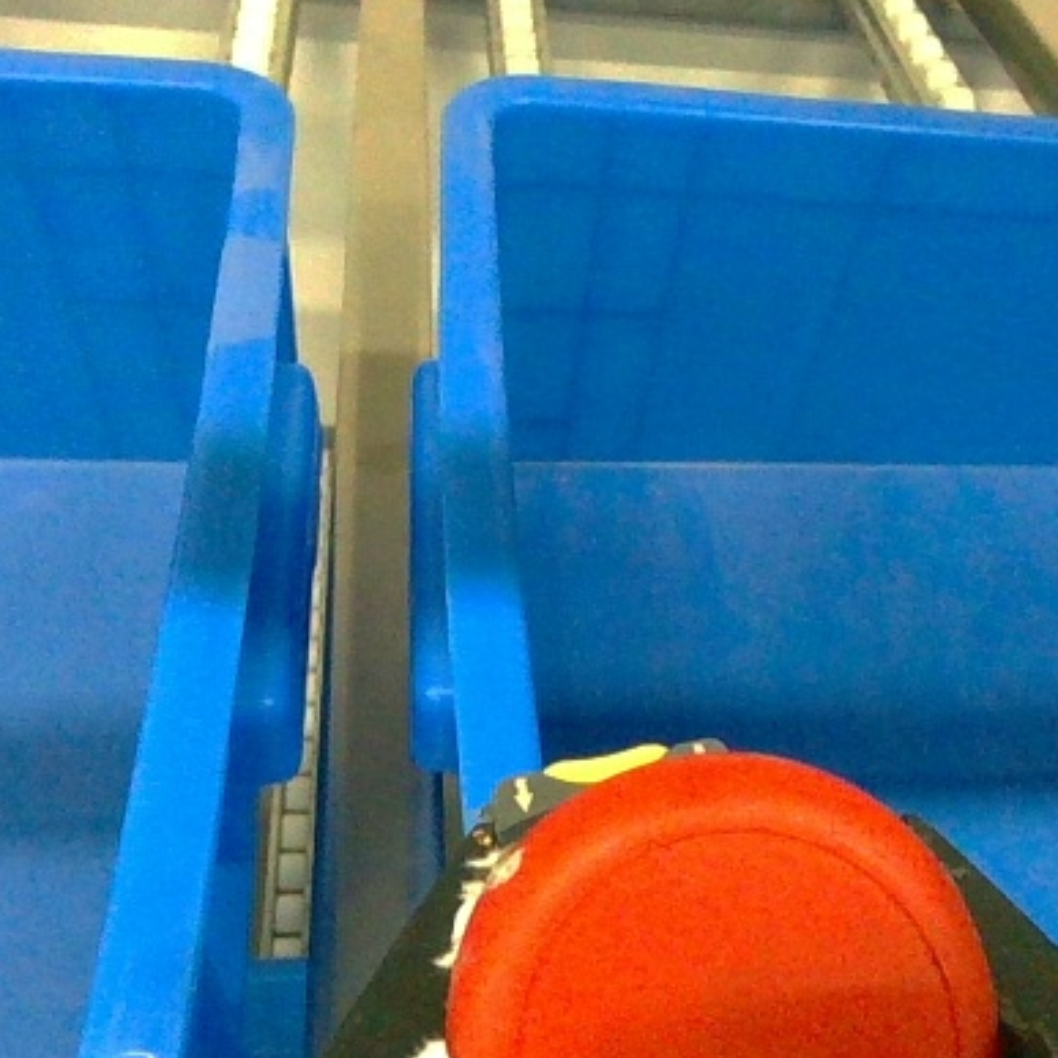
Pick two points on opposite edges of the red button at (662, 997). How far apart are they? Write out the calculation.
True size ≈ 3.4 cm
Opposite edges: (452, 997), (993, 997)
Size in the image = 993 − 452 = 541 px
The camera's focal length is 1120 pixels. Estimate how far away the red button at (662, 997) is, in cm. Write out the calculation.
Distance from the camera = focal length × true size / size in the image = 1120 × 3.4 / 541 = 7.0 cm
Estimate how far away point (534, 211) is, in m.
0.351
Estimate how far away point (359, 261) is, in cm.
49.6
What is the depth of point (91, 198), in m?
0.327
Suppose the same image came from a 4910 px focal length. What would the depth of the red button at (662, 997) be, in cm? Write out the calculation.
Distance from the camera = focal length × true size / size in the image = 4910 × 3.4 / 541 = 30.9 cm
